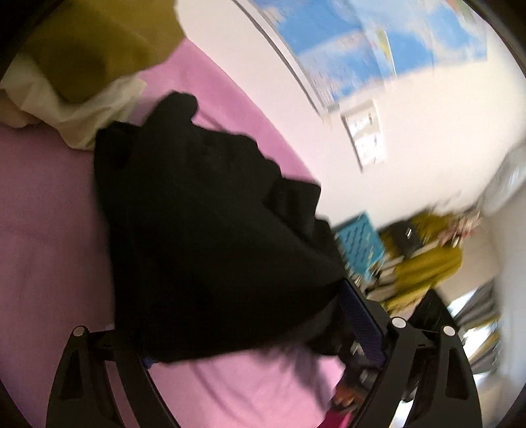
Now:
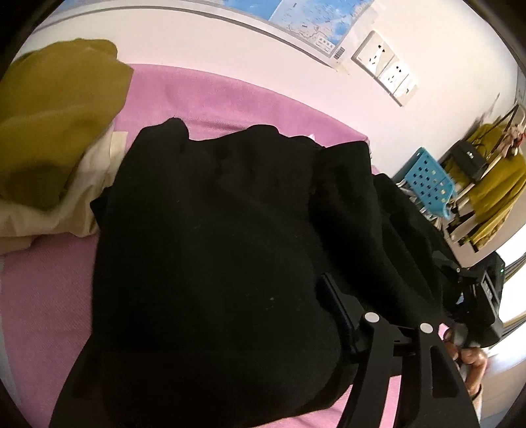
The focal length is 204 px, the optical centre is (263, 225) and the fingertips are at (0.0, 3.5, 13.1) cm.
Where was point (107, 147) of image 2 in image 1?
[133, 86]
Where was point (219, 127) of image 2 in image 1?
[210, 121]
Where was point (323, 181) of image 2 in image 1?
[278, 195]
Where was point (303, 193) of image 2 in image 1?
[260, 195]
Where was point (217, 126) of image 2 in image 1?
[209, 119]
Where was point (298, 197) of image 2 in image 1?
[255, 196]
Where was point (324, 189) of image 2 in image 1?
[276, 201]
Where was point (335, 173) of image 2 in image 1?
[289, 193]
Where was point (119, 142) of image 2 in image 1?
[138, 88]
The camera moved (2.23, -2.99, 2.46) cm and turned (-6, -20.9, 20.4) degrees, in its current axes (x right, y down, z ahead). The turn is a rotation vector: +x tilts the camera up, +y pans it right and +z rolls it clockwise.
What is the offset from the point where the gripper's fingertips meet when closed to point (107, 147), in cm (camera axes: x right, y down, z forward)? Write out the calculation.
Same point in image 1: (133, 86)
Lens distortion: too large to triangulate
Depth by eye ≈ 11.1 cm
Right of the camera ≈ -11.7 cm
Down from the camera ≈ -5.9 cm
Offset = (right, down, depth) - fingertips = (-11.7, -5.9, 11.1) - (0.0, 3.5, 13.1) = (-11.7, -9.4, -2.0) cm
Between the fingers? no
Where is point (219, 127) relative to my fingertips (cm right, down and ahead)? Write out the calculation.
Same point in image 1: (210, 121)
Lens distortion: too large to triangulate
Depth by eye ≈ 27.8 cm
Right of the camera ≈ -6.6 cm
Down from the camera ≈ -14.9 cm
Offset = (right, down, depth) - fingertips = (-6.6, -14.9, 27.8) - (0.0, 3.5, 13.1) = (-6.6, -18.4, 14.7) cm
Between the fingers? no
